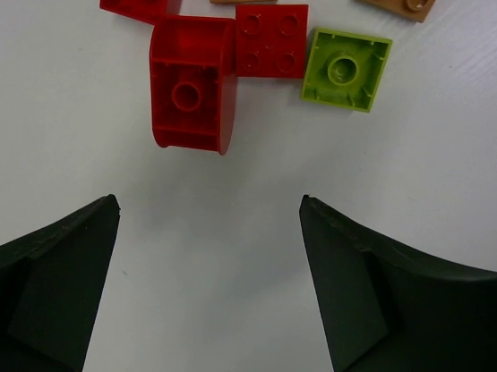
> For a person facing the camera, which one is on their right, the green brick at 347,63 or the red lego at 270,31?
The red lego.
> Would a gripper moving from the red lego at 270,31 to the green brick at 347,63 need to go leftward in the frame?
No.
